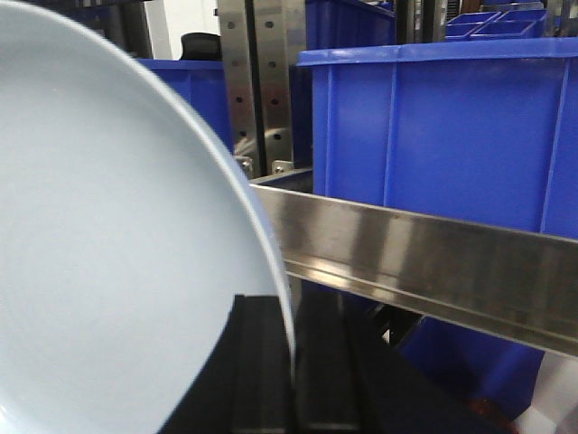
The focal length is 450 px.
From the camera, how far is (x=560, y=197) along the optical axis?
1.221 ft

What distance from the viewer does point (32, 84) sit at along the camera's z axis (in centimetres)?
12.6

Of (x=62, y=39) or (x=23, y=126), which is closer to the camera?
(x=62, y=39)

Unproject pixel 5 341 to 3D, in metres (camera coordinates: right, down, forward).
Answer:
(-0.104, 0.051, 0.164)

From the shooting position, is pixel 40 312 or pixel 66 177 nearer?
pixel 66 177

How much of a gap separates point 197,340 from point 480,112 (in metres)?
0.35

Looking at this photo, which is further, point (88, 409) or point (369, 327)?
point (88, 409)

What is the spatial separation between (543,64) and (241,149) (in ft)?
1.42

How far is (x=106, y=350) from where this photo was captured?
0.15m

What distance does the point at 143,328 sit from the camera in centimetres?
14.6

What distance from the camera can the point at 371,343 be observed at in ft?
0.28

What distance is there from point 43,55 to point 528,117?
0.37 meters

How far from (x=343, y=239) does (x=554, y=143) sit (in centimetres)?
21.8

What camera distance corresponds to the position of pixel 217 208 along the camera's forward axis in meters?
0.12

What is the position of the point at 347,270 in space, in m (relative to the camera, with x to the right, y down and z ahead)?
(0.063, 0.075, 0.482)

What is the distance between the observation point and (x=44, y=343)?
0.533ft

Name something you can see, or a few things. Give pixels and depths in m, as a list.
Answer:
- plate [108, 236]: 0.141 m
- blue bin [452, 136]: 0.413 m

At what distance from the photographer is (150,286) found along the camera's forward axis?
14.1 centimetres
